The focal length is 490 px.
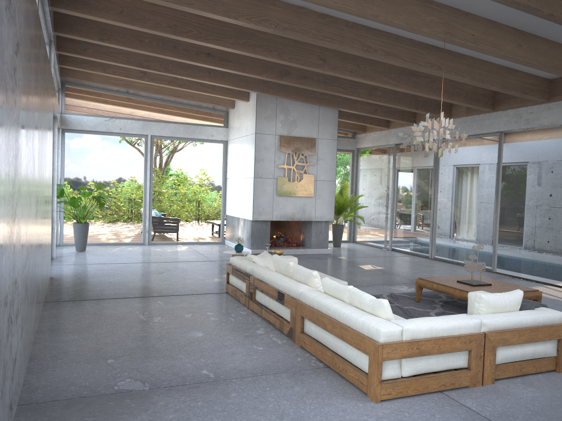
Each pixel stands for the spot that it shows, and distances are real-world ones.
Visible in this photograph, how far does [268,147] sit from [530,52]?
18.5ft

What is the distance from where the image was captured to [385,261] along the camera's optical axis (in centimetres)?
1047

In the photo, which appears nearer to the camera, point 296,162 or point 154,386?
point 154,386

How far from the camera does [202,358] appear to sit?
419cm

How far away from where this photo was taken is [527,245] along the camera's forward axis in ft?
44.8

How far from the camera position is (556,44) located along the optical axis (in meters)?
6.64

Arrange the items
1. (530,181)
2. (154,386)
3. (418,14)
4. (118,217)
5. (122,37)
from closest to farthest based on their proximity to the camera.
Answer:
(154,386)
(418,14)
(122,37)
(118,217)
(530,181)

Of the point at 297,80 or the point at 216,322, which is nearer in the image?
the point at 216,322

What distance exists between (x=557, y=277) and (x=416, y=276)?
3.16 meters

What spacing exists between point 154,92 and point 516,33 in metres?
7.78

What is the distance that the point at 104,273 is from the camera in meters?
7.98

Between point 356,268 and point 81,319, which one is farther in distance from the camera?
point 356,268

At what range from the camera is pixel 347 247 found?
12.9m

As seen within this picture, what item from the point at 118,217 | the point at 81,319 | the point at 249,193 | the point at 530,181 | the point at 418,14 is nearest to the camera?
the point at 81,319

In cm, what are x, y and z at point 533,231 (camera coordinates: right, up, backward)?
(699, -57, -1347)

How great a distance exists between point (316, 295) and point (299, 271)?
0.70 meters

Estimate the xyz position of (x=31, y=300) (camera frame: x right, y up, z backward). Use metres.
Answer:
(-2.11, -0.76, -4.11)

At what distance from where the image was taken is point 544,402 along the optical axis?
3.55 metres

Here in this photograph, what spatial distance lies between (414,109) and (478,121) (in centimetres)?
127

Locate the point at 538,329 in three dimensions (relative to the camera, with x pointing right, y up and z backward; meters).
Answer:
(2.12, -0.98, -4.01)

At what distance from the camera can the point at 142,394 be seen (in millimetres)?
3435

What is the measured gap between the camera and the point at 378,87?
31.8ft

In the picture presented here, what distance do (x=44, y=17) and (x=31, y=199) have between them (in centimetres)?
316
